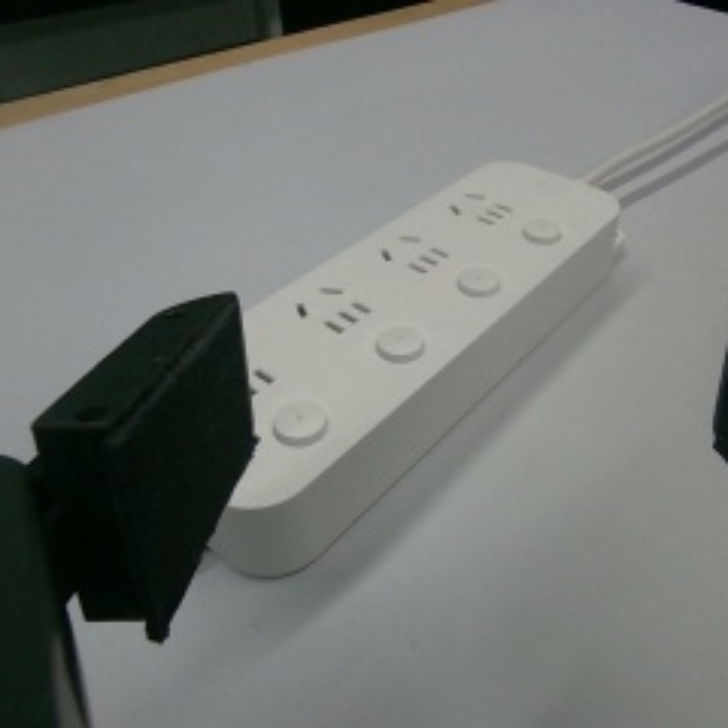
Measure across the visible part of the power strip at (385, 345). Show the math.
Real span ≈ 7.3 cm
Edges: (313, 271), (457, 419)
Apparent span = √((457 − 313)² + (419 − 271)²) = 206 px
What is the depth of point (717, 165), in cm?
37.1
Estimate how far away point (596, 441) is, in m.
0.217
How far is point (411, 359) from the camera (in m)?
0.201
